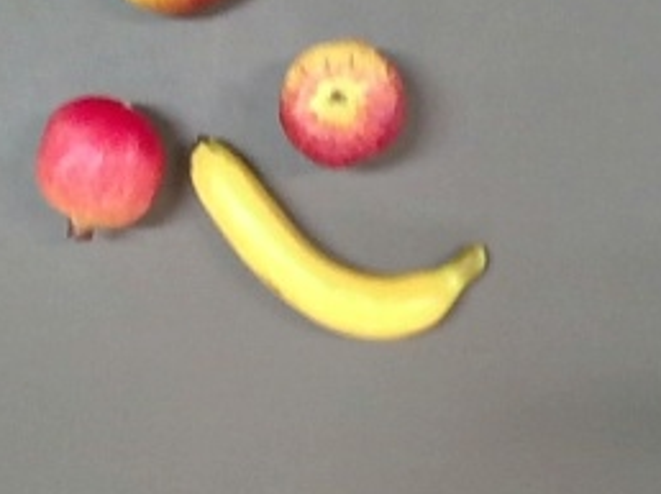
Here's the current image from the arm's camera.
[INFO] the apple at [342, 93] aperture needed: 71 millimetres.
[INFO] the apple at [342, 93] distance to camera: 558 millimetres.
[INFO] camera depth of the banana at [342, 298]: 602 millimetres.
